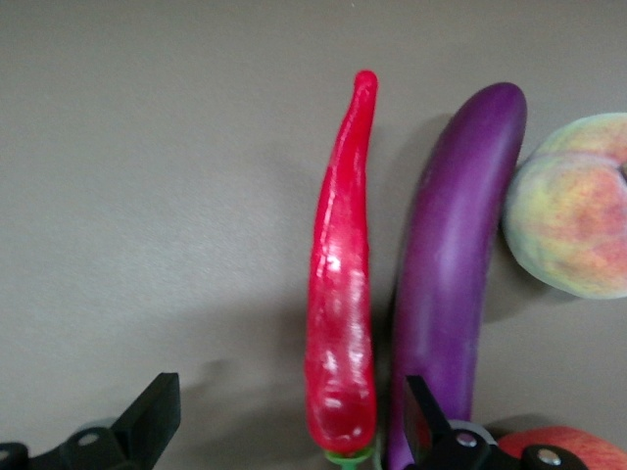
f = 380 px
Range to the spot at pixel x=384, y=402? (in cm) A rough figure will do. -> approx. 19 centimetres
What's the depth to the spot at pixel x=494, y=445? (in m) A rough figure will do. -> approx. 0.10 metres
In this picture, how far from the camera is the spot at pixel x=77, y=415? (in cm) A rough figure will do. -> approx. 17 centimetres
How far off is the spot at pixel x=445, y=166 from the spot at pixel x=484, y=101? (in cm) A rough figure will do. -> approx. 4 centimetres
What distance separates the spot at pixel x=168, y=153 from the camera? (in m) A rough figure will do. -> approx. 0.19 metres
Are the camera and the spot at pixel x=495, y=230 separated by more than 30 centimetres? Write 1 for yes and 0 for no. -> 0
